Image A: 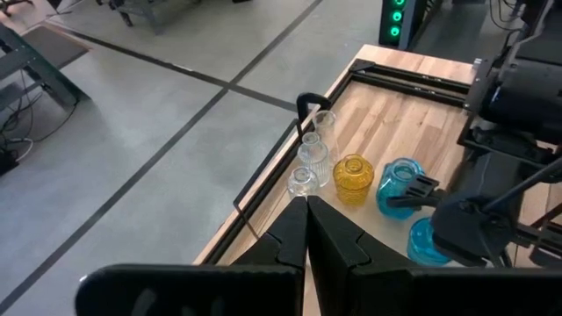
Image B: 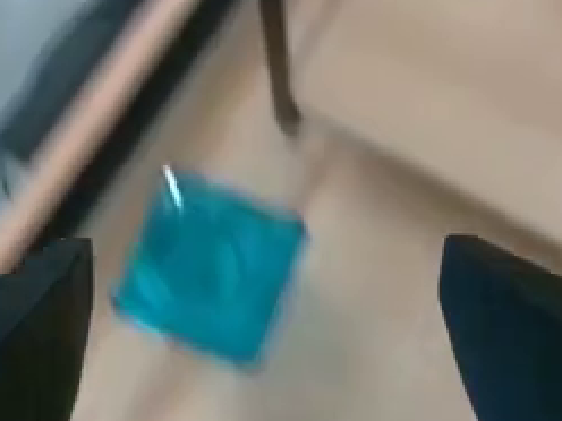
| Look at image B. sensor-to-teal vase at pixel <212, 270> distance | 30.9 cm |
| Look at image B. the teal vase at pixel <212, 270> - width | 6.5 cm |
